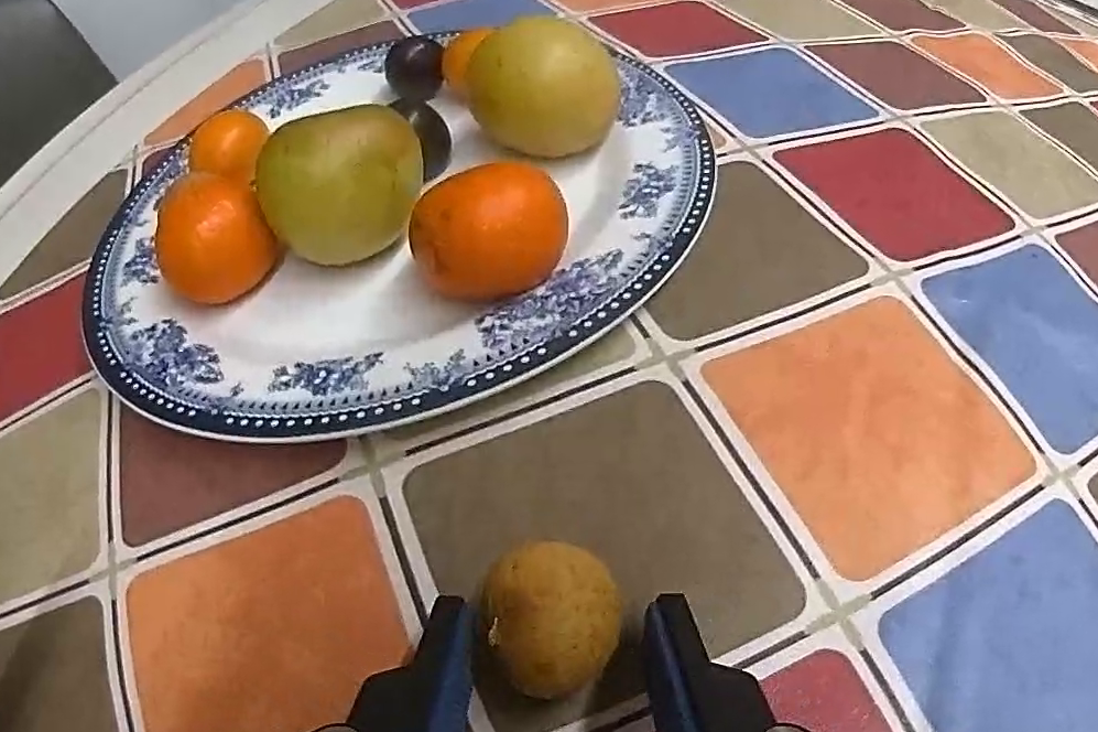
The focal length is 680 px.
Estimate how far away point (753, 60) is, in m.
0.26
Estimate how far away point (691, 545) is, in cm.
13.9
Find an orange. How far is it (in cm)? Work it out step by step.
Location: (489, 232)
Edge pixels: (414, 258), (567, 207)
Size in the image = √((567 - 414)² + (258 - 207)²) = 161 px
True size ≈ 4.0 cm
Depth = focal length × true size / size in the image = 680 × 4.0 / 161 = 16.9 cm
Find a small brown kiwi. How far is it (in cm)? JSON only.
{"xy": [552, 634], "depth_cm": 10.9}
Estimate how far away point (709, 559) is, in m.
0.14
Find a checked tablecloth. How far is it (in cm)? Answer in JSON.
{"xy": [869, 436], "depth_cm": 15.0}
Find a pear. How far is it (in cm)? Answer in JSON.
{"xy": [340, 184], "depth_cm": 16.5}
